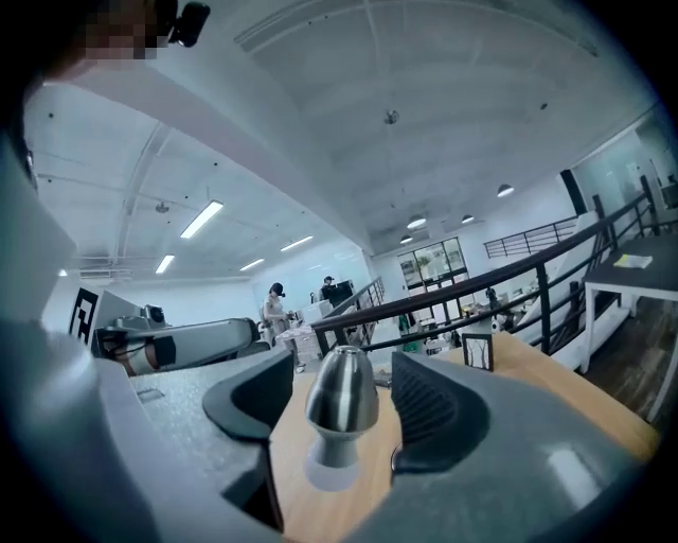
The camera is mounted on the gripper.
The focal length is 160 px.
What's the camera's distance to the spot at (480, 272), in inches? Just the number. 230.7
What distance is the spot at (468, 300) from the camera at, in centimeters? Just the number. 739.0
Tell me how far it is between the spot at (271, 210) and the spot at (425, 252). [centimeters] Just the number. 646.3
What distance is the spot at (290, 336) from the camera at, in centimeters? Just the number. 209.4
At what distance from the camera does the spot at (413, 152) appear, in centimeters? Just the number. 300.2
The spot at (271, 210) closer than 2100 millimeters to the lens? no
